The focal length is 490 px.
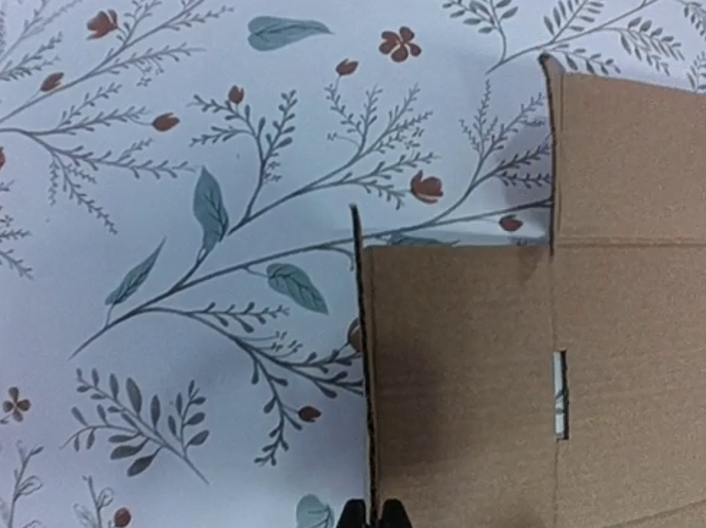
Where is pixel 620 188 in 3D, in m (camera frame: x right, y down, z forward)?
(0.095, -0.027, 0.157)

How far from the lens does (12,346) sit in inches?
5.84

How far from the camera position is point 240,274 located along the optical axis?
15.6 cm

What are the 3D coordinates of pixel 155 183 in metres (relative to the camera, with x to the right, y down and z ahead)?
(-0.069, -0.028, 0.162)

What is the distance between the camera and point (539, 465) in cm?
14.4

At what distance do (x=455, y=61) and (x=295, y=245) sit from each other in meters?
0.094

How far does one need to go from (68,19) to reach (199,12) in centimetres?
6.5

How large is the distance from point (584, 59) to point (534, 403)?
0.140 m

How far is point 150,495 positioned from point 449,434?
9.9cm

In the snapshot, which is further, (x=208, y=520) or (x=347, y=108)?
(x=347, y=108)

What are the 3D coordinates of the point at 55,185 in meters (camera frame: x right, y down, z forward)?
(-0.112, -0.030, 0.161)

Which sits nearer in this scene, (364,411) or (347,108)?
(364,411)

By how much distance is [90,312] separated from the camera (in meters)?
0.152

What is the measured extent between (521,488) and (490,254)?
0.078 metres

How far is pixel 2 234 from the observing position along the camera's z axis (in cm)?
15.7

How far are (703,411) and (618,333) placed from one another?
0.168 feet

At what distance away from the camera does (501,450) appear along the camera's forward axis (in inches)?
5.68

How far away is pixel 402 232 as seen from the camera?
0.161 meters

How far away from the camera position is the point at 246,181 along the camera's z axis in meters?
0.163

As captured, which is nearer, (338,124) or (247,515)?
(247,515)

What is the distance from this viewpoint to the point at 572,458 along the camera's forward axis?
144mm
